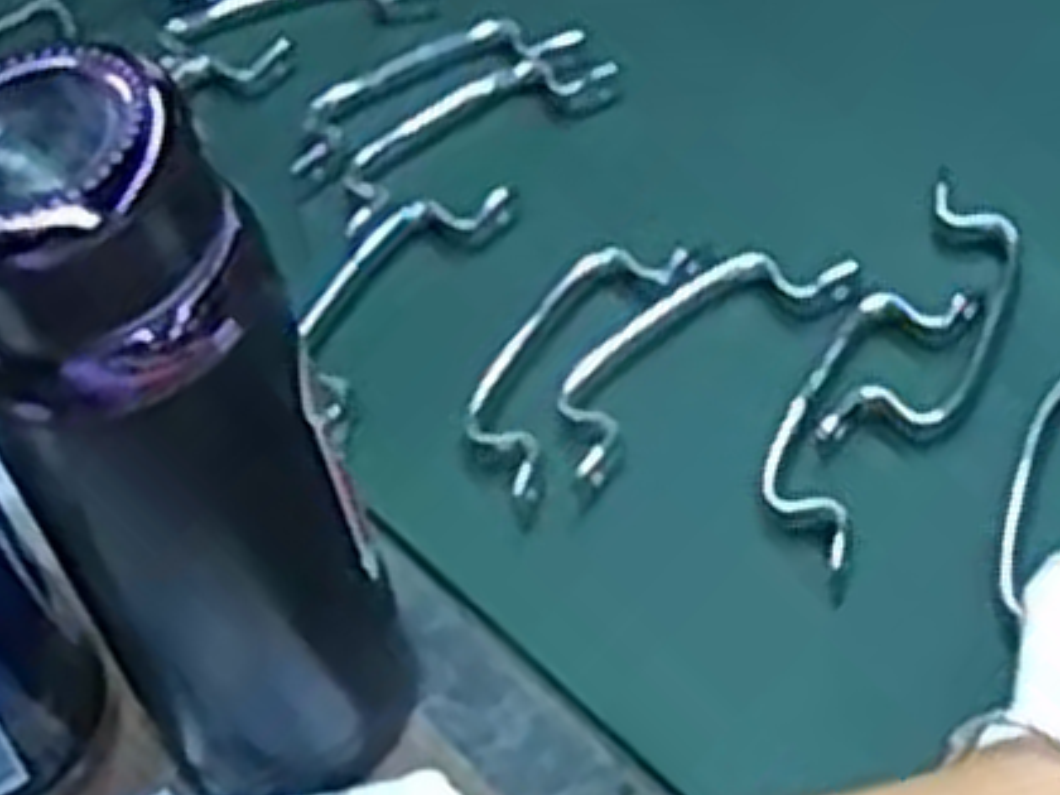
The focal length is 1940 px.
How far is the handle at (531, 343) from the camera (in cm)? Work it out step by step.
Edge pixels: (683, 248), (516, 515)
Actual span ≈ 10.8 cm
Apparent span = √((683 - 516)² + (515 - 248)²) = 315 px
Distance from the camera = focal length · actual span / apparent span = 1940 · 10.8 / 315 = 66.5 cm
